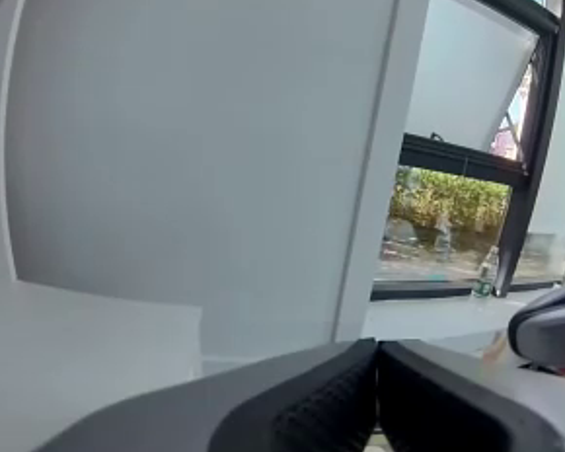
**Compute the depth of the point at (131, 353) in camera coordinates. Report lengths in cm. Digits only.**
41.4

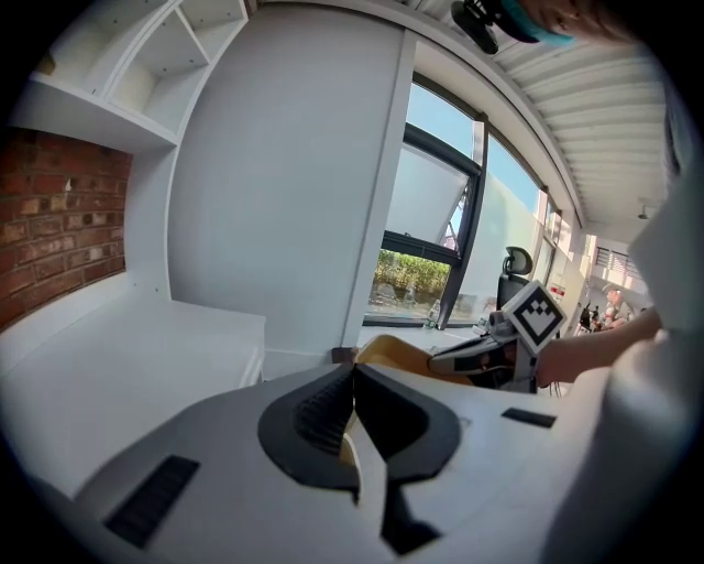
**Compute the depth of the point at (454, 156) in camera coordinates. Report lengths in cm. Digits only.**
101.3

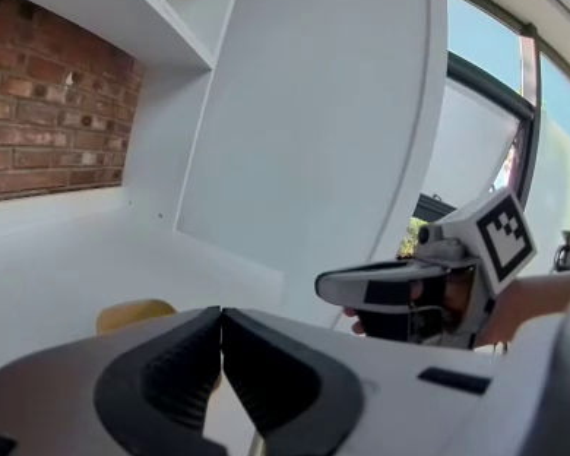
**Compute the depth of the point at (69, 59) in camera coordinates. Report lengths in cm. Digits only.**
28.0

